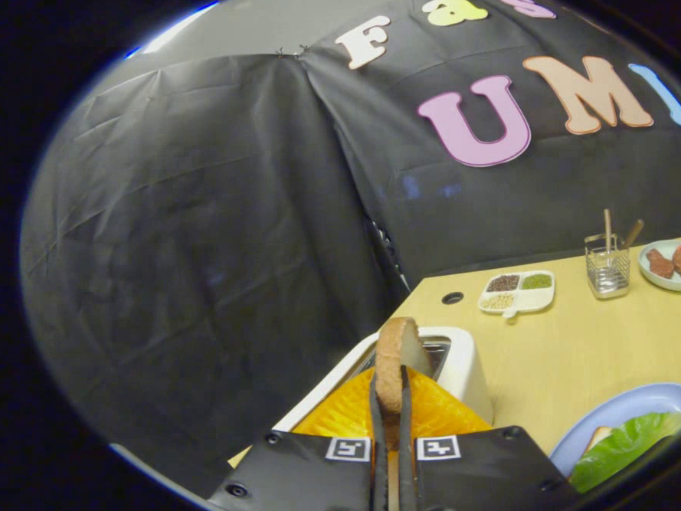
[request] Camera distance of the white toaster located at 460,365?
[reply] 6.1 in
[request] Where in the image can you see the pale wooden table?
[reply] 587,345
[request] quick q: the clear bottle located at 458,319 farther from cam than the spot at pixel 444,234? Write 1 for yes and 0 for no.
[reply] There isn't a clear bottle in this view.
